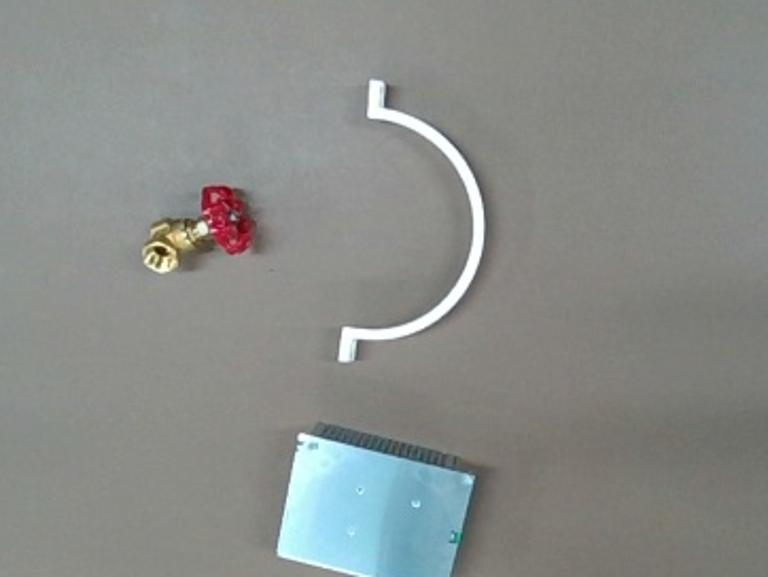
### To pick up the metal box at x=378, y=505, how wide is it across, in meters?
0.130

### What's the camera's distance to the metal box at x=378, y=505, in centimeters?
59.9

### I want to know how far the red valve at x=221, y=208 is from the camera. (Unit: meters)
0.568

